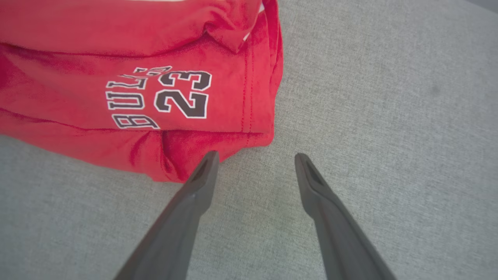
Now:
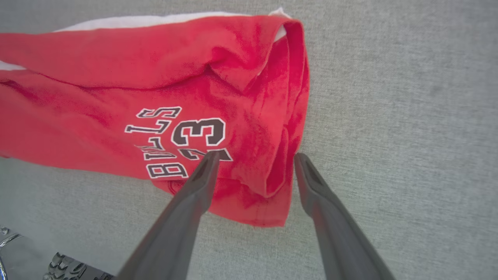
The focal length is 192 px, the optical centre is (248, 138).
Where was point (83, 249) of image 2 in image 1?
out of view
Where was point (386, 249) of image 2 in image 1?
out of view
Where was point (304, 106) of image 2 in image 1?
moved
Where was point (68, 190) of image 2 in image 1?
out of view
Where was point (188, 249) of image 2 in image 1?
on the gripper
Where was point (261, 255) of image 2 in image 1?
out of view
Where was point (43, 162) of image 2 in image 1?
out of view
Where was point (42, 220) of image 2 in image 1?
out of view
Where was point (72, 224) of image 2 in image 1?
out of view
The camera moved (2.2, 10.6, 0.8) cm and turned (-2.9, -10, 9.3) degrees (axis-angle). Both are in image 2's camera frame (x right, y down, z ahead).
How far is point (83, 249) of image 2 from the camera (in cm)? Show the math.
Match in image 1: out of view, so can't triangulate
Estimated depth: about 18.0 cm
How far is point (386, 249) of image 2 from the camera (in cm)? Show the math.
Match in image 1: out of view, so can't triangulate
Estimated depth: about 11.7 cm
